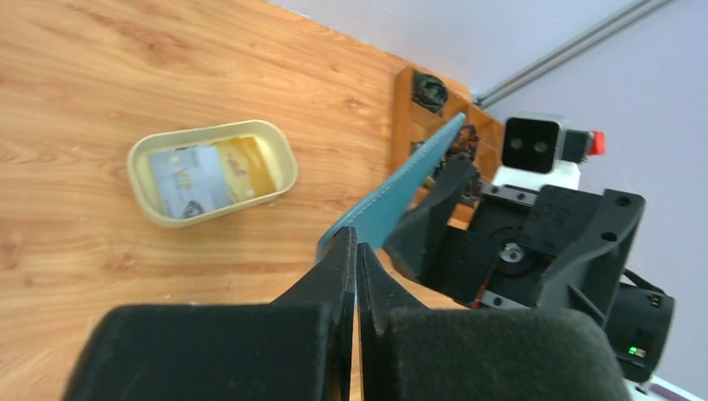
Q: I'd like to know the width of the pale VIP credit card at pixel (x=188, y=173). Report lengths in meters.
A: 0.08 metres
